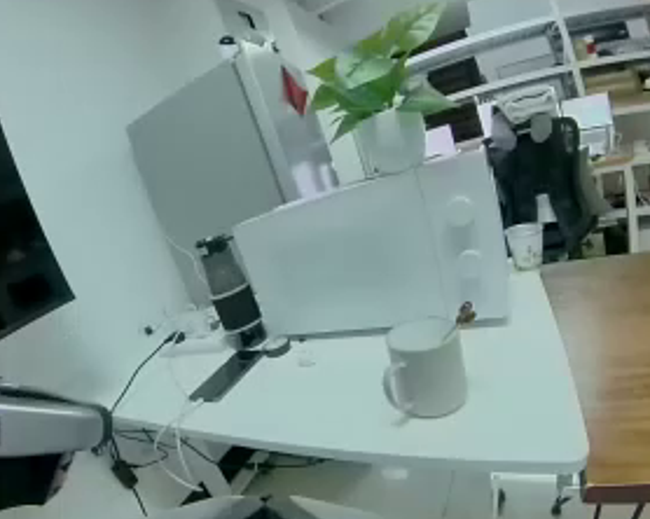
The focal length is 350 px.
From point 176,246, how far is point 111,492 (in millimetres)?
900

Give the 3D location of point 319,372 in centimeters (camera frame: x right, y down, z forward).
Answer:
(-0.7, 18.2, 55.0)

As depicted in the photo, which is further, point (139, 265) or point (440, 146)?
point (440, 146)

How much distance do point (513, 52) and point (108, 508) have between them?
5248 mm

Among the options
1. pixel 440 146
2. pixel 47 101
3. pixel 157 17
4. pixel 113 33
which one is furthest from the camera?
pixel 440 146

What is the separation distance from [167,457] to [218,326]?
55.9 cm

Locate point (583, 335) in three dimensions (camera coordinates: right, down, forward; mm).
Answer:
(384, 96, 466)

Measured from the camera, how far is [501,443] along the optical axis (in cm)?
30.8

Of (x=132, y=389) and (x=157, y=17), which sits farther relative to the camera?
(x=157, y=17)

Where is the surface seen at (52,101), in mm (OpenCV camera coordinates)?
(-871, -571, 955)

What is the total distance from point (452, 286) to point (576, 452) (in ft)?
0.986

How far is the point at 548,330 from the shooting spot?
1.541 ft

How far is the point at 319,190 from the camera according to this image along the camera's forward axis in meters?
1.239

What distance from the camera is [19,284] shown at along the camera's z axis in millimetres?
507

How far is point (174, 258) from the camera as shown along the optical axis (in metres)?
1.293

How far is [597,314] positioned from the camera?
503mm

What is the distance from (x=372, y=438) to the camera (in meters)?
0.369

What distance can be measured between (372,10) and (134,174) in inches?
139.41

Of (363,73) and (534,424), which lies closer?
(534,424)

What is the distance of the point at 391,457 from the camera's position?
1.113 feet

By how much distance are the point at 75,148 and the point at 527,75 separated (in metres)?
3.513

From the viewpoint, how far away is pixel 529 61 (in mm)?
3754

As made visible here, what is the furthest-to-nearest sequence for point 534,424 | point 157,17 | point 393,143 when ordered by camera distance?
point 157,17 > point 393,143 > point 534,424
